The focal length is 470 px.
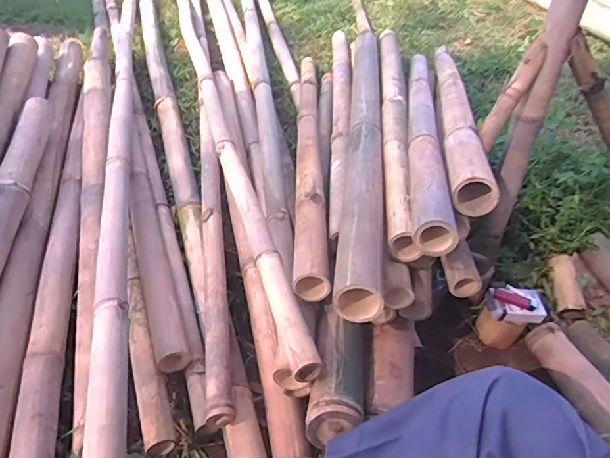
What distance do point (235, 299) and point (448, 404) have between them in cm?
57.8

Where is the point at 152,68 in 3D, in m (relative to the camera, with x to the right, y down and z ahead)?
(-0.543, -0.570, 1.647)

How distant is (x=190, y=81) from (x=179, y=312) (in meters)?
1.048

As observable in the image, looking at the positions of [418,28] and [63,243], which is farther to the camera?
[418,28]

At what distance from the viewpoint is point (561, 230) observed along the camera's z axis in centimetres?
109.0

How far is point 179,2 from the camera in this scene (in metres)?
2.082

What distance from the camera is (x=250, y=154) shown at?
49.97 inches

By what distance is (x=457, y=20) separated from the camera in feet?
6.462

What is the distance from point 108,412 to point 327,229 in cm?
44.1

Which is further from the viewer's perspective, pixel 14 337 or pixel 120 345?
pixel 14 337

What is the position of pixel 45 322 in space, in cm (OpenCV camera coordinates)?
(-48.3, 17.4, 86.1)

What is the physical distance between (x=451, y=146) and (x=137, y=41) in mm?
1623

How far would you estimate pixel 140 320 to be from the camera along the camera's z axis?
89.1 centimetres

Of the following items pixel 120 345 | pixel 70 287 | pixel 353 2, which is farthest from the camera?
pixel 353 2

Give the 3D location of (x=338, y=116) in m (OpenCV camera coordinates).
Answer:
(0.085, -0.289, 1.199)

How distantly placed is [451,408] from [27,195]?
0.952 meters

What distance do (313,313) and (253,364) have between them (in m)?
0.255

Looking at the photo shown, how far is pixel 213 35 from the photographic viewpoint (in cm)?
189.7

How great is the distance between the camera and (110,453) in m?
0.603

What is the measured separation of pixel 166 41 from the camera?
194.7cm

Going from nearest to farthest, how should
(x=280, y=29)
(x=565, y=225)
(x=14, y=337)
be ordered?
(x=14, y=337) < (x=565, y=225) < (x=280, y=29)

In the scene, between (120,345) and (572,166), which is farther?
(572,166)

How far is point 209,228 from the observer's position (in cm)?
103.9
